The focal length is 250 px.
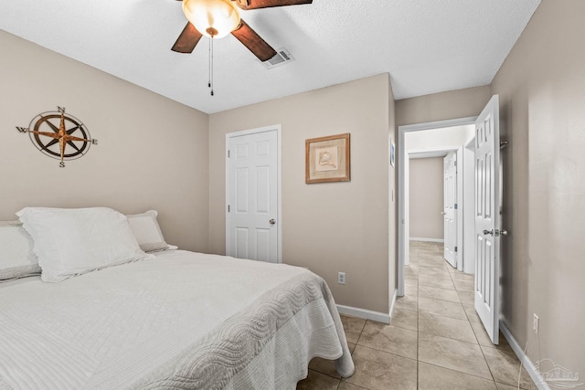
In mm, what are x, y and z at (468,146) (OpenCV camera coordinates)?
(2735, -753, 3910)

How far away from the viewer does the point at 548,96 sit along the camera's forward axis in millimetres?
1515

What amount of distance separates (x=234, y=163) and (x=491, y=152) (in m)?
2.79

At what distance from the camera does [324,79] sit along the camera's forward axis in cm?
260

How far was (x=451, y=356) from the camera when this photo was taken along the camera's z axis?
1.89 m

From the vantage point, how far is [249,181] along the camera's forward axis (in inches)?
130

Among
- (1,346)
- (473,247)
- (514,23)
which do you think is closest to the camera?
(1,346)

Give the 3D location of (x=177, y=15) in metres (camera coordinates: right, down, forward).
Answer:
(-0.78, -1.22, 1.72)

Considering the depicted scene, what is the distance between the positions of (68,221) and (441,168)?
25.3ft

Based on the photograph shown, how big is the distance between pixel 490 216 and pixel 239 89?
108 inches

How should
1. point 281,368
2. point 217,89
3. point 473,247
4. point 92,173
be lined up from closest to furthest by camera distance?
point 281,368
point 92,173
point 217,89
point 473,247

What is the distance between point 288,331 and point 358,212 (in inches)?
61.2

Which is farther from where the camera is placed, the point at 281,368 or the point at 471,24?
the point at 471,24

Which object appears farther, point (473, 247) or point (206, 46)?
point (473, 247)

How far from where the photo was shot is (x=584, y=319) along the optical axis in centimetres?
119

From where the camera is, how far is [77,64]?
2246 mm

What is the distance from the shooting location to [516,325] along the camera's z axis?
1.94 meters

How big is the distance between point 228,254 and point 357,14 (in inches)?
118

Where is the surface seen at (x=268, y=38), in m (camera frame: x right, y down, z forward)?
(-0.19, -1.22, 1.97)

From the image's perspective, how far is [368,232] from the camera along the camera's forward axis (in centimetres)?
254

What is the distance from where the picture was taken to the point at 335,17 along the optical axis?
1.73 meters

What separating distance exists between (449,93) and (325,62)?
5.22ft
